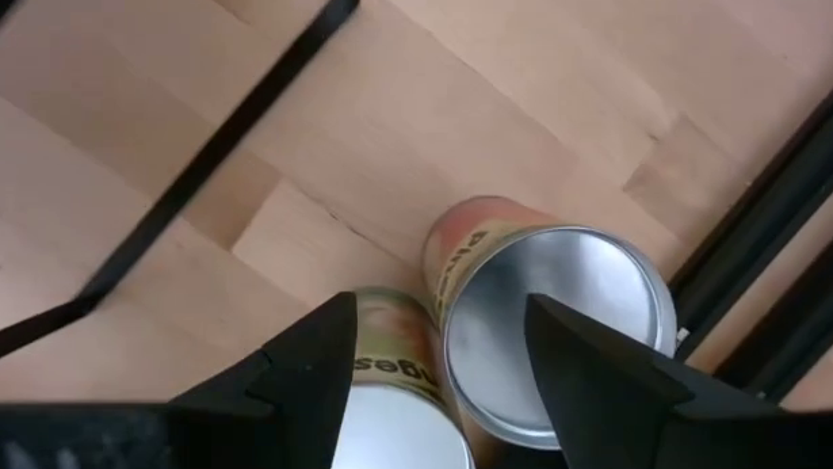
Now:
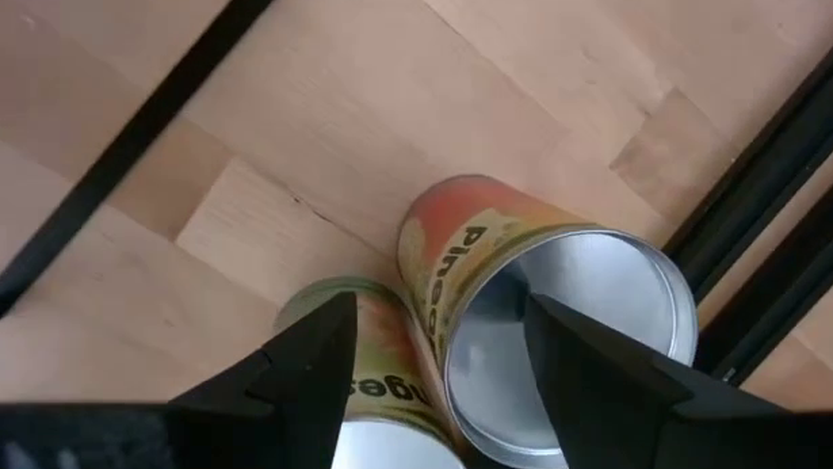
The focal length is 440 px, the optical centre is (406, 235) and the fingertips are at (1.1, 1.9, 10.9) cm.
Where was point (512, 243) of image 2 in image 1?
[504, 239]
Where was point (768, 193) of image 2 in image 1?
[781, 216]
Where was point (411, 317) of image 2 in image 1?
[430, 321]
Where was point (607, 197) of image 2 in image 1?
[621, 217]
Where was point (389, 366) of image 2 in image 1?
[402, 353]
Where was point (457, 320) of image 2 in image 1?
[456, 303]
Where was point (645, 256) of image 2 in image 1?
[625, 255]
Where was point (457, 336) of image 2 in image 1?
[455, 317]
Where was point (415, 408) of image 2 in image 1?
[423, 385]
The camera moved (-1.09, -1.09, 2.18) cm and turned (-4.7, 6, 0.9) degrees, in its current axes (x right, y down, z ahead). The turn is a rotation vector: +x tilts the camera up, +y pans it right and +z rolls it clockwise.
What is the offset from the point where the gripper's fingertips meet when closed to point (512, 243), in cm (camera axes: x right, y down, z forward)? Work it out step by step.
Same point in image 1: (504, 239)
Lens distortion: small
Without the rotation = (504, 239) rotated by (4.7, -6, -0.9) degrees = (457, 202)
Disparity in x = 457 − 512 = -55 px
Pixels from centre = 457 − 406 = 51 px
Depth = (focal length × move right − pixels from centre × move ahead) ÷ disparity = (440 × (-1.09) − 51 × 2.18) ÷ (-55) = (-479.6 − 111.18) ÷ (-55) = -590.78 ÷ (-55) = 10.7 cm
Right of the camera = (x − centre x) × depth ÷ focal length = (512 − 406) × 10.7 ÷ 440 = 2.6 cm
Down from the camera = (y − centre y) × depth ÷ focal length = (243 − 235) × 10.7 ÷ 440 = 0.2 cm
Offset = (right, down, depth) − fingertips = (2.6, 0.2, 10.7) − (1.1, 1.9, 10.9) = (1.5, -1.7, -0.2) cm
Between the fingers? maybe
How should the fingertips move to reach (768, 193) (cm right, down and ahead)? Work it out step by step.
Same point in image 1: (781, 216)
Lens distortion: small
Without the rotation = (781, 216) rotated by (4.7, -6, -0.9) degrees = (709, 177)
Disparity in x = 709 − 768 = -59 px
Pixels from centre = 709 − 406 = 303 px
Depth = (focal length × move right − pixels from centre × move ahead) ÷ disparity = (440 × (-1.09) − 303 × 2.18) ÷ (-59) = (-479.6 − 660.54) ÷ (-59) = -1140.14 ÷ (-59) = 19.3 cm
Right of the camera ≈ 16.2 cm
Down from the camera ≈ -1.9 cm
Offset = (right, down, depth) − fingertips = (16.2, -1.9, 19.3) − (1.1, 1.9, 10.9) = (15.1, -3.8, 8.4) cm
Between the fingers? no
